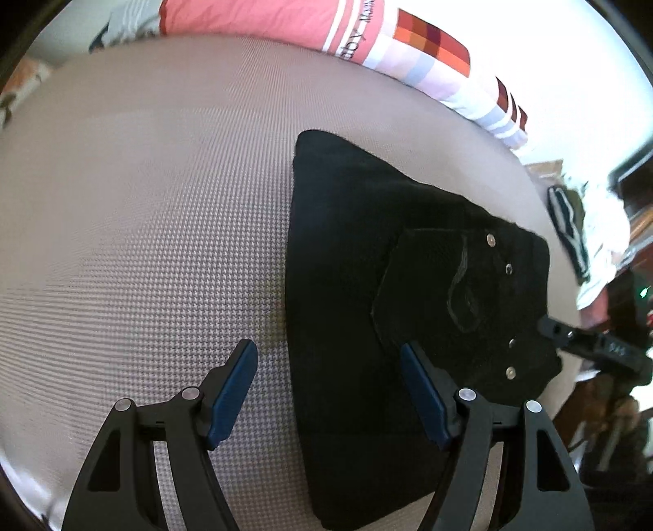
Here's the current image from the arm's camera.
(1) What's the z-distance of the grey-pink bed located at (143, 204) from the camera? Use millimeters. Answer in a sentence.
Solution: The grey-pink bed located at (143, 204) has a depth from the camera of 127 millimetres.
(2) Depth of pixel (496, 312) minus depth of pixel (200, 316)? Use millimeters. Answer in a sentence.
Solution: The depth of pixel (496, 312) minus the depth of pixel (200, 316) comes out to 38 millimetres.
(3) Pixel (317, 147) closer than 230 millimetres to the lens? Write 1 for yes and 0 for no.
Solution: 1
